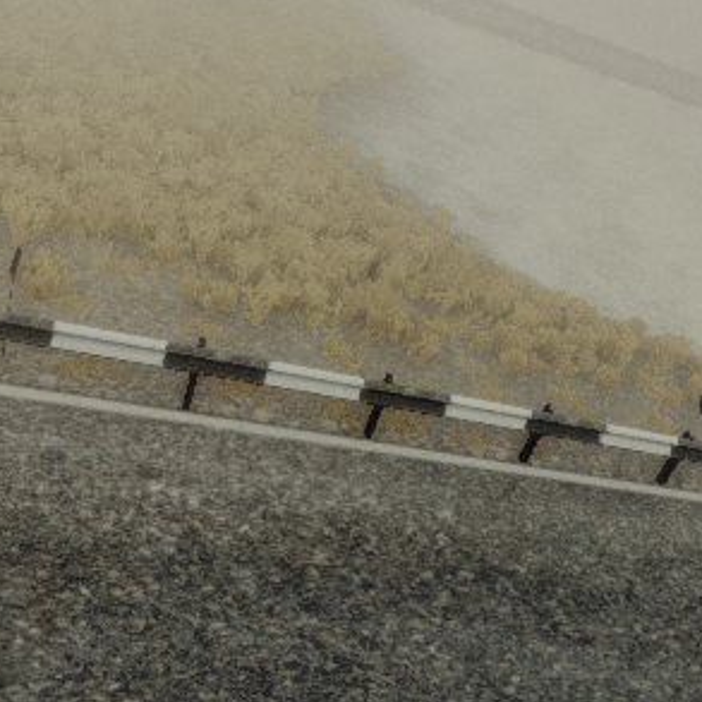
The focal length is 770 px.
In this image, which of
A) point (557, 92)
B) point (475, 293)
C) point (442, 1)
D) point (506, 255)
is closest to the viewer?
point (475, 293)

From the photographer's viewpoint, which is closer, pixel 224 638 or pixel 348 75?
pixel 224 638

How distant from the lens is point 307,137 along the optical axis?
653 inches

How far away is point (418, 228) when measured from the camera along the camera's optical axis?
46.5ft

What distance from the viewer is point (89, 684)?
619cm

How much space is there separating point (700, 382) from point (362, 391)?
6.52 m

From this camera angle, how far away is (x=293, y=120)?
1533 cm

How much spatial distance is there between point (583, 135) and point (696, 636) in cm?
2095

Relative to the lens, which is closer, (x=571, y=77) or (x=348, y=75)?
(x=348, y=75)

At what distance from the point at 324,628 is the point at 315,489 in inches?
62.2

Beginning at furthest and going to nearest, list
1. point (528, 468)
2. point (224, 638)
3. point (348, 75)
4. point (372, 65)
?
point (372, 65), point (348, 75), point (528, 468), point (224, 638)

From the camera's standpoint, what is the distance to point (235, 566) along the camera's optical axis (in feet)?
23.7

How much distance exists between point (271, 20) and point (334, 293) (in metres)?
14.6

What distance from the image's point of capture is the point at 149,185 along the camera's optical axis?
42.3 ft

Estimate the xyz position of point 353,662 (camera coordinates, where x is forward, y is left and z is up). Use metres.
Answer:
(6.74, -0.09, -2.48)

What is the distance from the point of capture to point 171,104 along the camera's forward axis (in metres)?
15.4

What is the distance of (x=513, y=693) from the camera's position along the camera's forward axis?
6.82 meters

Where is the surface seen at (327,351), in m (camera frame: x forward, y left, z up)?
(10.41, 0.24, 0.05)

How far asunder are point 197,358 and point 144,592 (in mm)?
2297

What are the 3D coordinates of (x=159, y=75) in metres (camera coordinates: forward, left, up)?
(16.44, 3.90, 5.83)

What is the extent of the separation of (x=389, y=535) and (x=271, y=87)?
1292cm

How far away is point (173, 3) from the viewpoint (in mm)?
20168

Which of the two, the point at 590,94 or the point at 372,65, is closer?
the point at 372,65
